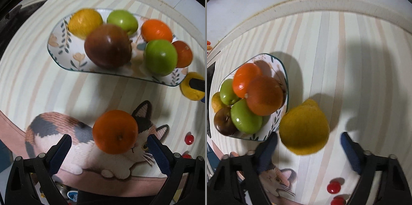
<question>At what distance from the camera does the surface at (27, 114) appear?</question>
<answer>about 14.9 cm</answer>
<question>Which is closest to the camera between the floral plate at (60, 47) and the loose orange at (115, 131)?</question>
<answer>the loose orange</answer>
<question>What depth would a depth sensor at the camera report for the surface at (41, 106)?</question>
<answer>about 15.1 cm</answer>
